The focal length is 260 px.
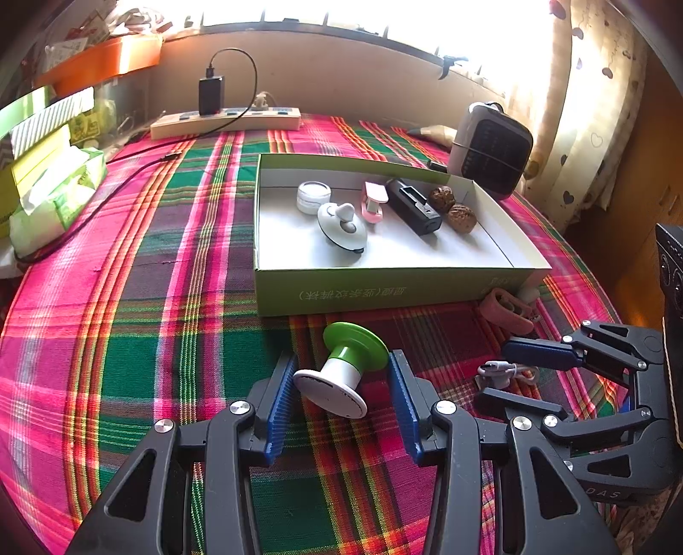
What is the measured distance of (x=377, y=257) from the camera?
18.9 centimetres

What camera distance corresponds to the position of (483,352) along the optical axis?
0.505 ft

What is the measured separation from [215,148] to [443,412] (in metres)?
0.362

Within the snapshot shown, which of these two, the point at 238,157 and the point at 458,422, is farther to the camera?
the point at 238,157

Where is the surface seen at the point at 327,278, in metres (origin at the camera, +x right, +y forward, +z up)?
(-0.007, 0.124, 0.005)

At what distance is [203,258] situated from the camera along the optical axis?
0.518 feet

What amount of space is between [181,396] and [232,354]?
0.036 metres

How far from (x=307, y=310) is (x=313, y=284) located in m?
0.021

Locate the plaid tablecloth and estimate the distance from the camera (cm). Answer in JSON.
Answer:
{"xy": [128, 325], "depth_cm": 11.6}

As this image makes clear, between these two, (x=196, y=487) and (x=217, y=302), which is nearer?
(x=196, y=487)

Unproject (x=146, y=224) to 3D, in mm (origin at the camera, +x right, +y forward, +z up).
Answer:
(-161, 169, 54)

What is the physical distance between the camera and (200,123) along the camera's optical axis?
30.5 centimetres

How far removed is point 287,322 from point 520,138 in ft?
1.236

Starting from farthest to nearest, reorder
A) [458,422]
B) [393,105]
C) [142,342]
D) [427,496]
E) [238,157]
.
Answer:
[393,105]
[238,157]
[142,342]
[427,496]
[458,422]

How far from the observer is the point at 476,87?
47.6 cm

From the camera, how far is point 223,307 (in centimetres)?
13.8

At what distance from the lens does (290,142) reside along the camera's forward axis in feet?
1.021

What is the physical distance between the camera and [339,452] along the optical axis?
0.338ft
